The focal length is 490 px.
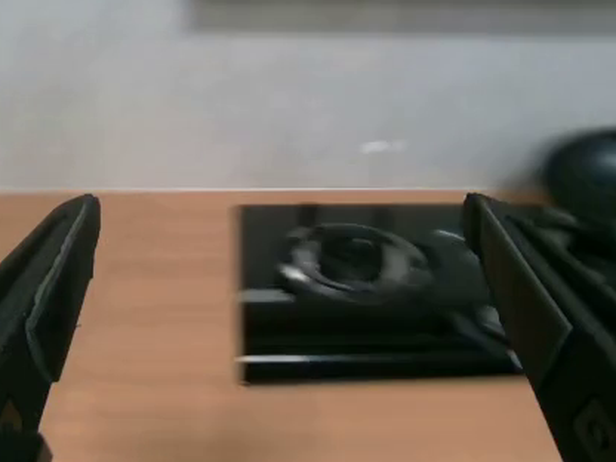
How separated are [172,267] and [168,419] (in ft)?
0.782

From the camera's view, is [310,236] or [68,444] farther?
[310,236]

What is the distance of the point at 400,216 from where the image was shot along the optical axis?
2.590ft

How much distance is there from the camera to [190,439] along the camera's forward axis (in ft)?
1.400

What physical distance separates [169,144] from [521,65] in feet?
2.088

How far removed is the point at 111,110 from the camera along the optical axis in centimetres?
80.0

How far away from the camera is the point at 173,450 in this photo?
1.367 feet

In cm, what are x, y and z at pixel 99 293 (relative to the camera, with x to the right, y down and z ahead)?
(-25.6, 7.8, 57.2)

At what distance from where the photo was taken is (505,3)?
2.701 ft

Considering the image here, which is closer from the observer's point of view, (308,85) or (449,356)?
(449,356)

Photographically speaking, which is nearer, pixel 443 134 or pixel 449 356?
pixel 449 356

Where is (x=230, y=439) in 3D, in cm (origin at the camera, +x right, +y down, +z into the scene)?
(-7.0, 18.7, 43.3)

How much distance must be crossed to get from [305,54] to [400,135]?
237mm

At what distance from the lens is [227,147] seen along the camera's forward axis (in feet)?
2.863

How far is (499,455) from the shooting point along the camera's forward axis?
45.7 cm

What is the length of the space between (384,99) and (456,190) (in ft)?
0.808

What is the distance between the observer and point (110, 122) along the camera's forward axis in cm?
81.1

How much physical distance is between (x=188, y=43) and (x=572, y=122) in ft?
2.365

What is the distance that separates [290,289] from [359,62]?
43.3cm

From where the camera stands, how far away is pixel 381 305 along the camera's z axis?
0.605 meters

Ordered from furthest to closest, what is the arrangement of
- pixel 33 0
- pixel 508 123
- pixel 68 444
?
pixel 508 123
pixel 33 0
pixel 68 444

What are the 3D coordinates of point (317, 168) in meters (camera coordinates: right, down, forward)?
(0.017, -0.120, 0.925)

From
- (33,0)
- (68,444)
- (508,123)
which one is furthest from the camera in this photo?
(508,123)
